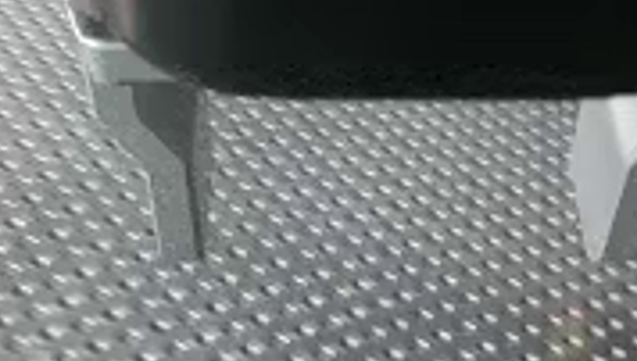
Note to self: check how much farther the point at (1,1) is from the camera than the point at (610,337).
A. 266 millimeters
B. 147 millimeters
Answer: B. 147 millimeters
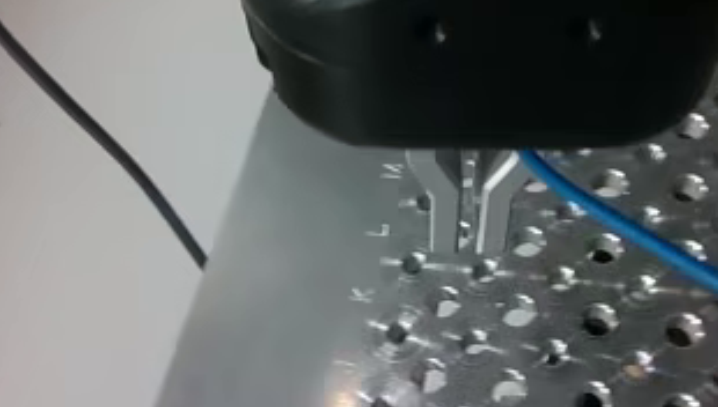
Note to self: check how much farther the point at (163,121) is from the camera than the point at (515,331).
A. 18 millimeters
B. 35 millimeters
C. 66 millimeters
D. 9 millimeters
Answer: C. 66 millimeters
